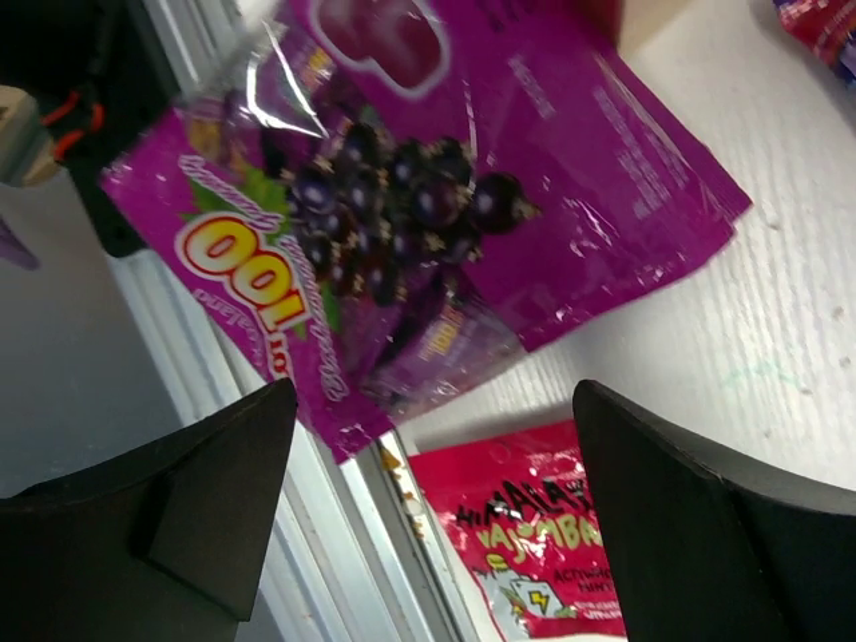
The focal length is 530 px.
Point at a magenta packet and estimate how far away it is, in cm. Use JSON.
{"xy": [405, 194], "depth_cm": 13.8}
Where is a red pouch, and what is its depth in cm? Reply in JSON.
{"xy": [510, 498], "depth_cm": 21.6}
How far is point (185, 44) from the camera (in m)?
0.219
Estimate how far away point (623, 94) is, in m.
0.128
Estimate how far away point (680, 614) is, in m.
0.086
